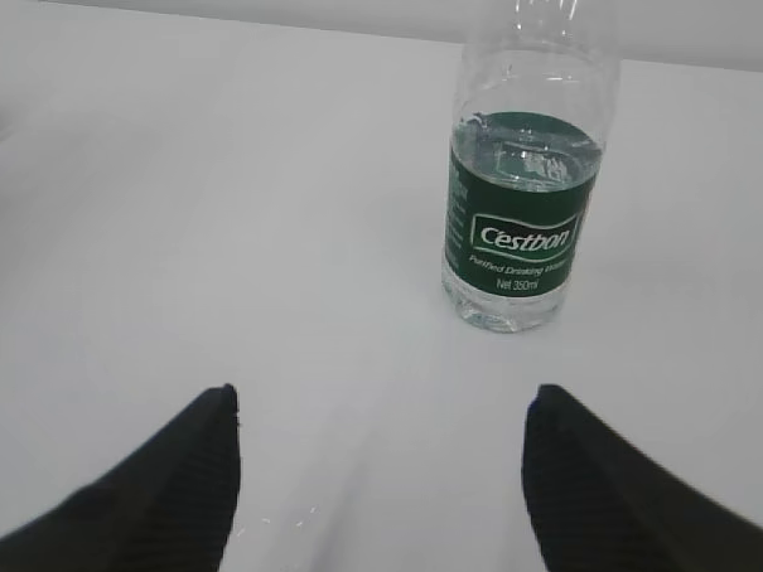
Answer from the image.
Query: Which way is the bottle at (521, 216) from the fingertips, left or right, and how far in mm? A rough figure will do. Reply in plain English.
Result: It's 56 millimetres right.
